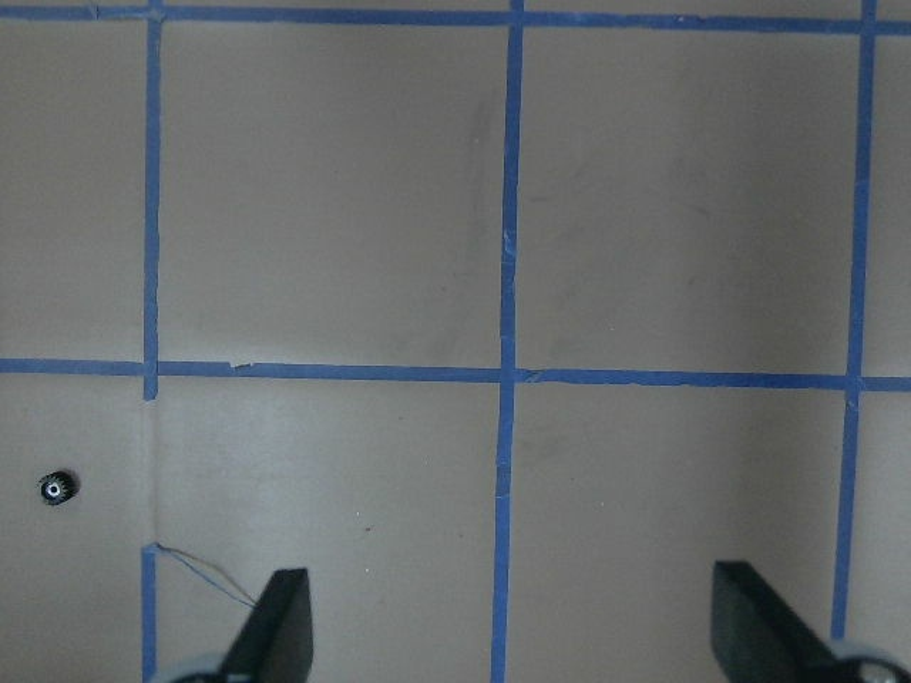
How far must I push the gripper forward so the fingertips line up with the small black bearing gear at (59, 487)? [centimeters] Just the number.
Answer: 28.5
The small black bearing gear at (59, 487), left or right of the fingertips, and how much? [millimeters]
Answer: left 287
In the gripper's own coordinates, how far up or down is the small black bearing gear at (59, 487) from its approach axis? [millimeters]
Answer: down 75
